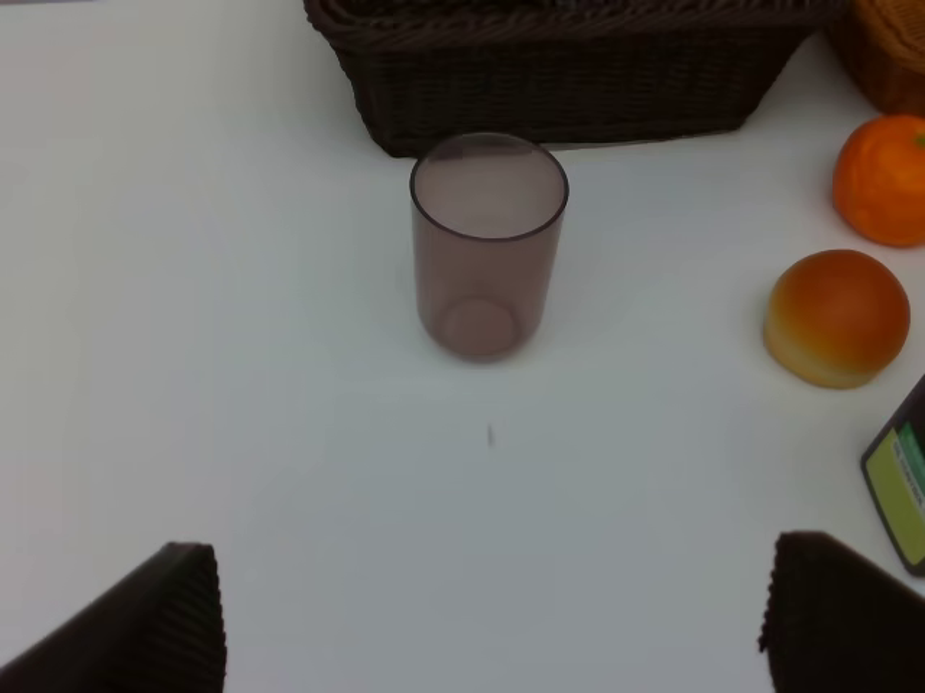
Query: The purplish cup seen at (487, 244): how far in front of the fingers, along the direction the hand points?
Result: ~0.239m
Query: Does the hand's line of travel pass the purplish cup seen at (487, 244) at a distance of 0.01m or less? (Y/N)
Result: N
